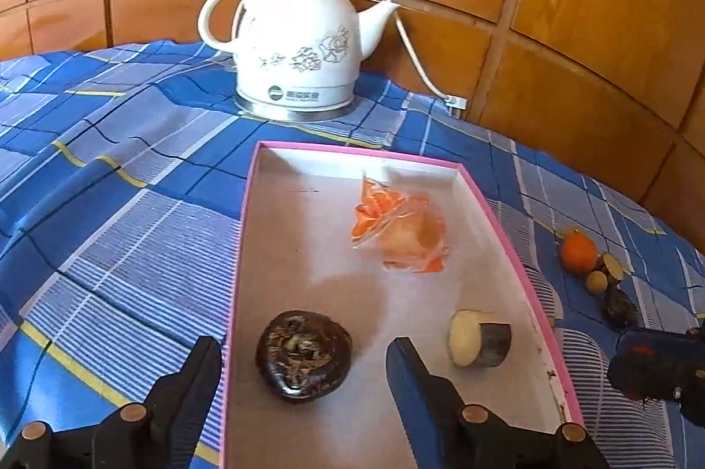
If this were one lens of a stereo pair, which would show the smaller disparity between left and right images: the dark brown rough fruit at (303, 351) or the white kettle? Answer: the white kettle
With y measured upward from the image's bottom edge, is the y of the white kettle greater than the y of the dark brown rough fruit at (303, 351)? Answer: yes
Does a band rising from the image's bottom edge touch the white kettle before it touches the dark brown rough fruit at (303, 351)? Answer: no
Does the dark brown rough fruit at (303, 351) fall short of being as close to the camera as the white kettle? Answer: no
